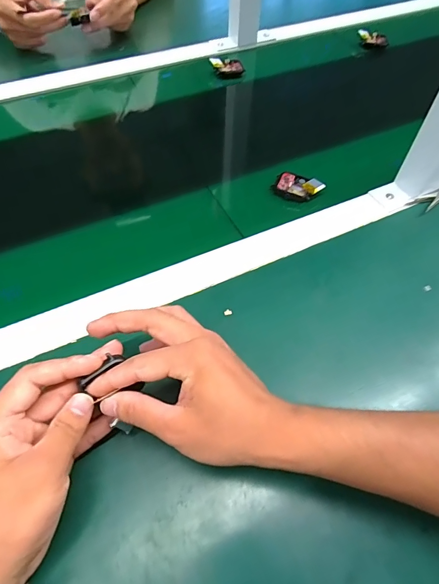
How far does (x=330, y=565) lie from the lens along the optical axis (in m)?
0.26

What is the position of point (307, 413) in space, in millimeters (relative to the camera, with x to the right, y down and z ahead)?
(59, 81, 253)

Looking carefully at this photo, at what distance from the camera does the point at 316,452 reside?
0.782ft

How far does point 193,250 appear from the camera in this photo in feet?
3.11

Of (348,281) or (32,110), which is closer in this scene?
(348,281)

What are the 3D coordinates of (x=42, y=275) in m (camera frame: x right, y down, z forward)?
(-0.383, -0.035, 0.819)

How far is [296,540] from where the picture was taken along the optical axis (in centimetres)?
26.5

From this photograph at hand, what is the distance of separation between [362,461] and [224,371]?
101mm

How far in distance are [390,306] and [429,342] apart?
4.9 cm

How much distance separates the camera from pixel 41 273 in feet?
2.68

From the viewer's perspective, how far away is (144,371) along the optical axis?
0.804ft

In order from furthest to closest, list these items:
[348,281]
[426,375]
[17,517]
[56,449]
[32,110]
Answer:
[32,110] → [348,281] → [426,375] → [56,449] → [17,517]

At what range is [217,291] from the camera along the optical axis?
37.3 cm

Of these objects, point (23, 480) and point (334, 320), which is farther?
point (334, 320)

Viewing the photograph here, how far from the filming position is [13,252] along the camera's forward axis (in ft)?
2.57

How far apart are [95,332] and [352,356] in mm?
228

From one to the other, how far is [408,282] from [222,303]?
0.648 feet

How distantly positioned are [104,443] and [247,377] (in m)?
0.12

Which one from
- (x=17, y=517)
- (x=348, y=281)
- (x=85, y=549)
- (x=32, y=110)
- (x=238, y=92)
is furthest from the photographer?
(x=32, y=110)

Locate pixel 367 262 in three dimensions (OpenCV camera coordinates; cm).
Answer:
(16.0, -3.1, 41.1)

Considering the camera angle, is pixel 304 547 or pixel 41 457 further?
pixel 304 547

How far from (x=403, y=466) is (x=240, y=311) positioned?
18.4 cm

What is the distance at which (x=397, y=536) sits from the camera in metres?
0.27
